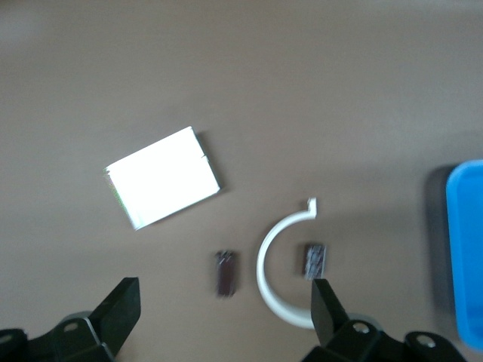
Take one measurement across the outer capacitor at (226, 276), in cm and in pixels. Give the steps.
Actual span: about 6.7 cm
Edge pixels: (226, 250), (226, 296)
Span in pixels = 296 - 250 = 46 px
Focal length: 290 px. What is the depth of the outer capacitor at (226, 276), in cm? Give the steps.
Distance from the camera = focal length * actual span / span in pixels = 290 * 6.7 / 46 = 42.2 cm
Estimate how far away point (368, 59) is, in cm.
42.3
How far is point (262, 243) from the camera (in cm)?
44.0
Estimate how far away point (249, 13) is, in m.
0.43
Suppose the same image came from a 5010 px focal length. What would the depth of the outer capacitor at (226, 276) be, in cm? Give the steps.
Distance from the camera = focal length * actual span / span in pixels = 5010 * 6.7 / 46 = 729.7 cm
